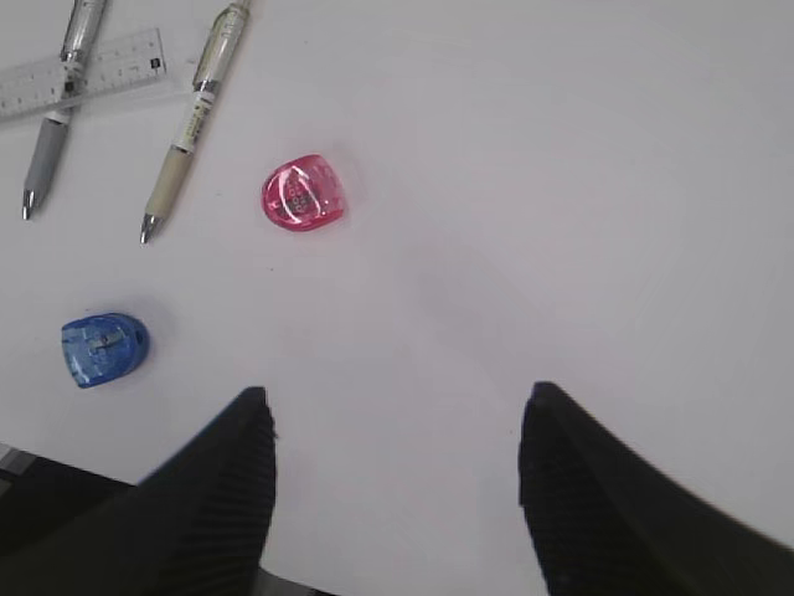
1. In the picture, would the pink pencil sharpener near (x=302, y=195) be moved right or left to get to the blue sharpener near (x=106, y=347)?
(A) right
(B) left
(B)
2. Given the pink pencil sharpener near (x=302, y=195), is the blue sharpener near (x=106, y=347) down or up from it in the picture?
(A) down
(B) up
(A)
